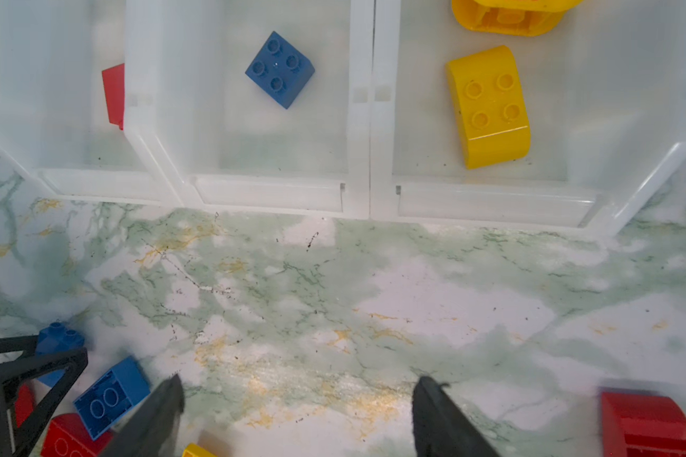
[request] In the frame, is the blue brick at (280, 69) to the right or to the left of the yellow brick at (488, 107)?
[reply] Left
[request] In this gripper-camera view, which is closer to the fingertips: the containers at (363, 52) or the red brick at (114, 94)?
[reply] The containers
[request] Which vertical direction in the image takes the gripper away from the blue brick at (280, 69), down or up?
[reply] Down
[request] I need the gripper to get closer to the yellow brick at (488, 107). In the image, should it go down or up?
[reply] Up
